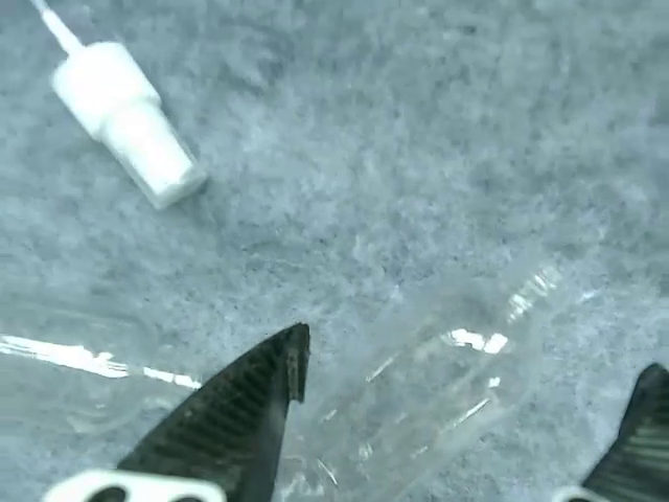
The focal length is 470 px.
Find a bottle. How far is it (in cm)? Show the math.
Location: (458, 368)
Opposite edges: (387, 350), (466, 443)
Span in pixels = √((466 - 387)² + (443 - 350)²) = 122 px
Real span ≈ 4.5 cm
Depth = focal length × real span / span in pixels = 470 × 4.5 / 122 = 17.3 cm
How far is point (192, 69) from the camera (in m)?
0.140
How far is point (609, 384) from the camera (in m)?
0.156
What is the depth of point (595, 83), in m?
0.130
